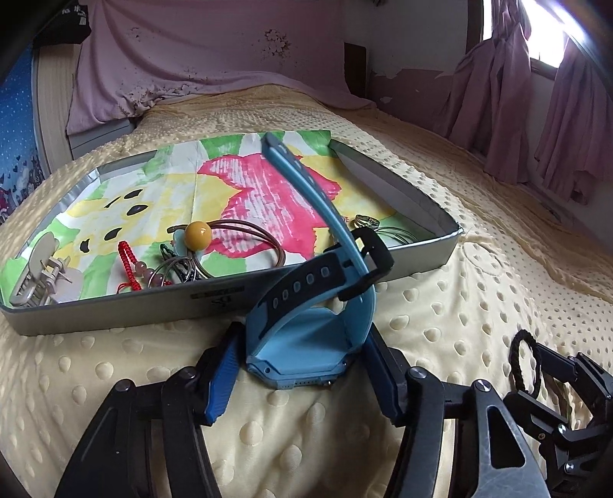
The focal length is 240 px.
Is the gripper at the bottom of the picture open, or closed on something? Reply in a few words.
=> Closed on a blue watch-like item
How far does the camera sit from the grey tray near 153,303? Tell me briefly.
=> Close to 88 millimetres.
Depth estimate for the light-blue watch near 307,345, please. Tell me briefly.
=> Depth: 104 millimetres.
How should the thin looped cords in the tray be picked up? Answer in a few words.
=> Gently, without tangling them
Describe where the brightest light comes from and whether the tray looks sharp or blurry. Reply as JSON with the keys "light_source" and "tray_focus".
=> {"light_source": "window at the upper right", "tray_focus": "sharp"}
